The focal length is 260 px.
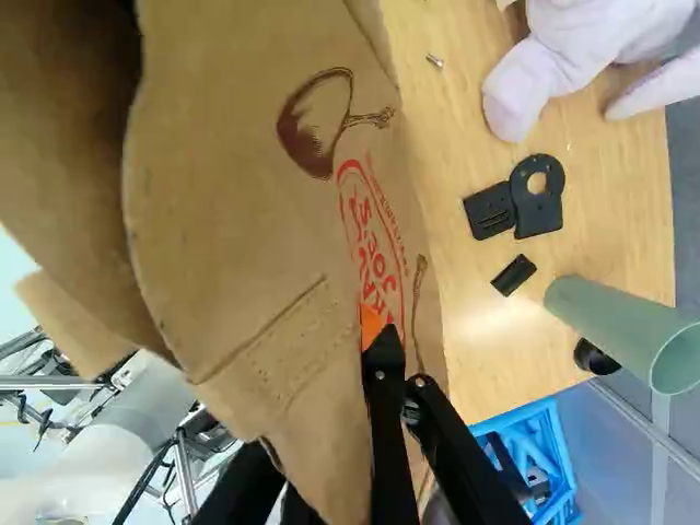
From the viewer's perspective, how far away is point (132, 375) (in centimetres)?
55.0

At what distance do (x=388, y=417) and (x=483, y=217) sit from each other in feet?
1.072

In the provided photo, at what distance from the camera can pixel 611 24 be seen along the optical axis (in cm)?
20.5

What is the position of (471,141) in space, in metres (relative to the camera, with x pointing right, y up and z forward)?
(0.141, 0.165, 0.327)

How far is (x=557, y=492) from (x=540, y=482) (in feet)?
0.312

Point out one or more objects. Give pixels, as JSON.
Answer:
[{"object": "bag", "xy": [246, 186]}]

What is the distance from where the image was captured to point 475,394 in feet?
1.466

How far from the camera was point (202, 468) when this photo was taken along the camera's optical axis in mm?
695

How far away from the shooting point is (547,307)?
40.5cm

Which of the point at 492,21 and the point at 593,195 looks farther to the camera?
the point at 593,195

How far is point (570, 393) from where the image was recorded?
966 millimetres

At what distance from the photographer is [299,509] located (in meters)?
0.078

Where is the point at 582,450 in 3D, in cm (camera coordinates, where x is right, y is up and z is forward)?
(93.7, -75.0, 107.1)

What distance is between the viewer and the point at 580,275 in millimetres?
399

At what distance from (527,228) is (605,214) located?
0.126 metres

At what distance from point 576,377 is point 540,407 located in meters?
0.855

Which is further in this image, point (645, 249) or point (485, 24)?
point (645, 249)

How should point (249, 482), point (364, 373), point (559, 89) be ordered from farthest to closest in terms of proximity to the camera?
point (559, 89) → point (364, 373) → point (249, 482)
